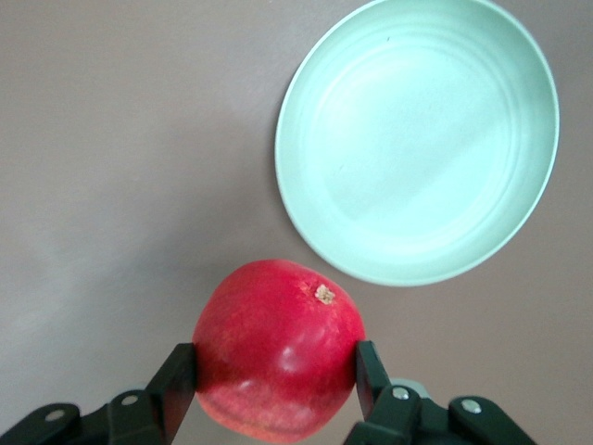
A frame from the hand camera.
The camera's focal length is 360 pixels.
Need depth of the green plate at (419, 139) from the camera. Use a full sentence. In camera coordinates, the green plate at (419, 139) has a depth of 29.8 centimeters.
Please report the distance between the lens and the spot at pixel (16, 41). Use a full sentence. The distance from the camera to the spot at pixel (16, 41) is 26.1 centimeters.
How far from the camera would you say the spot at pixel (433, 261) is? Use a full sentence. In this image, the depth of the spot at pixel (433, 261) is roughly 31.8 centimeters.
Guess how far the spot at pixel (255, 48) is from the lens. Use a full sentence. Relative to the camera, the spot at pixel (255, 48) sits at a depth of 27.4 centimeters.
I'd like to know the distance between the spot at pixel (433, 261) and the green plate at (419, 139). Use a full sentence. Going straight from the spot at pixel (433, 261) to the green plate at (419, 139) covers 10.8 centimeters.
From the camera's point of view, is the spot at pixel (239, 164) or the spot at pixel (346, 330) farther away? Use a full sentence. Between the spot at pixel (346, 330) and the spot at pixel (239, 164), the object deeper in the scene is the spot at pixel (239, 164).
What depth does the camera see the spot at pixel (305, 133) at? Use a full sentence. The distance between the lens and the spot at pixel (305, 133) is 28.7 centimeters.
